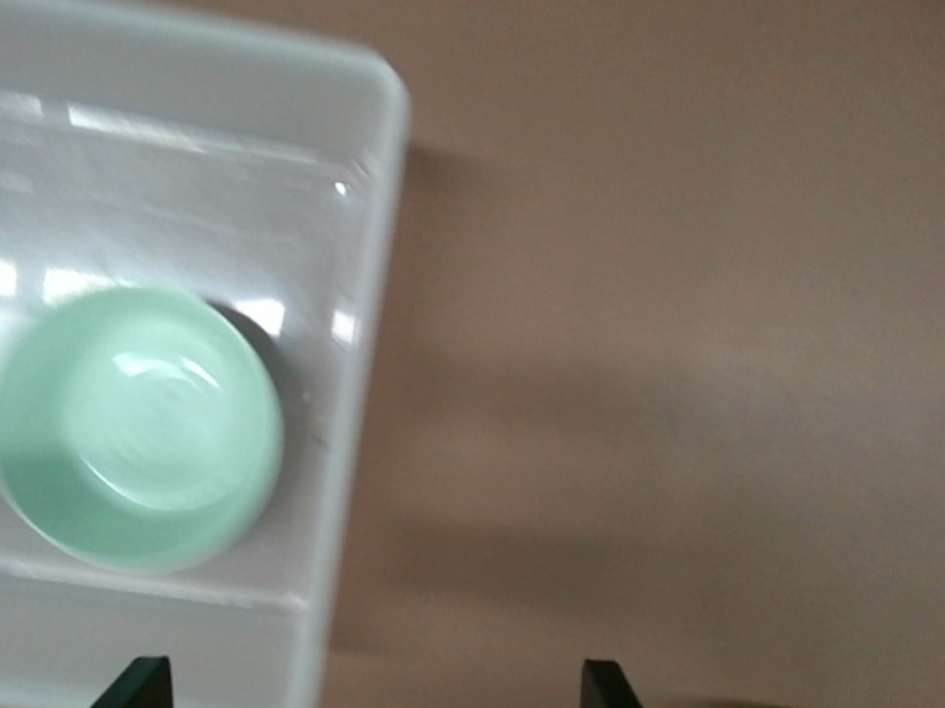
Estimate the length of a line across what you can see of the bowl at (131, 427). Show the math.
Actual size ~ 13.4 cm
Opposite edges: (26, 331), (247, 528)
Size in the image = sqrt((247 - 26)**2 + (528 - 331)**2) = 296 px
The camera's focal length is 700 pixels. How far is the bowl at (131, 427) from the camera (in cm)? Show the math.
Depth = focal length * actual size / size in the image = 700 * 13.4 / 296 = 31.7 cm
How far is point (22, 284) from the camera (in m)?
0.32
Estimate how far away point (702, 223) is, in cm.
33.6
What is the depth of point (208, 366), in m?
0.33
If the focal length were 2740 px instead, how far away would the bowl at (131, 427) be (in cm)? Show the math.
Depth = focal length * actual size / size in the image = 2740 * 13.4 / 296 = 124.0 cm
